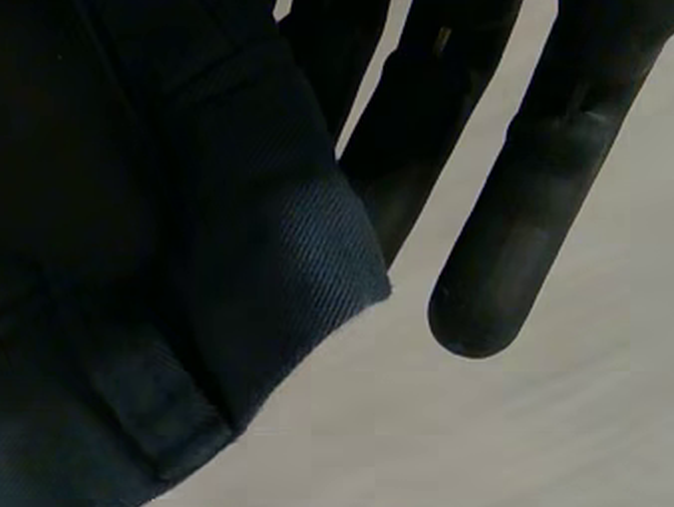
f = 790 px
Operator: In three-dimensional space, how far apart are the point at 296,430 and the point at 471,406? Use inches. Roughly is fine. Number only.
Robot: 5
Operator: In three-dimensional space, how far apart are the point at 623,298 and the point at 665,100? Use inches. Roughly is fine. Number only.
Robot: 5
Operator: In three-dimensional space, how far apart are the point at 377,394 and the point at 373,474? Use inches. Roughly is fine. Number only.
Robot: 2
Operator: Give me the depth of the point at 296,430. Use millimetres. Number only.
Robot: 558
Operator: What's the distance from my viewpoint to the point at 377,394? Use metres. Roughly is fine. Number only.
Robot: 0.56
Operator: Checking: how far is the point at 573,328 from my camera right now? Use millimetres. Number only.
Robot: 557
